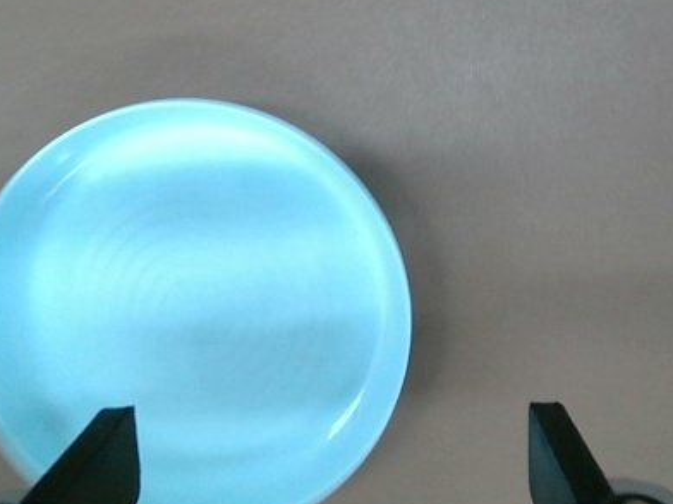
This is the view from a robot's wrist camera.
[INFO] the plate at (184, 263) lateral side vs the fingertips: Left.
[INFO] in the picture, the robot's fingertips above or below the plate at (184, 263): Below.
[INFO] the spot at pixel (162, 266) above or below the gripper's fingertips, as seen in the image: Above.
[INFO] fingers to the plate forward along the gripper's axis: 12.1 cm.
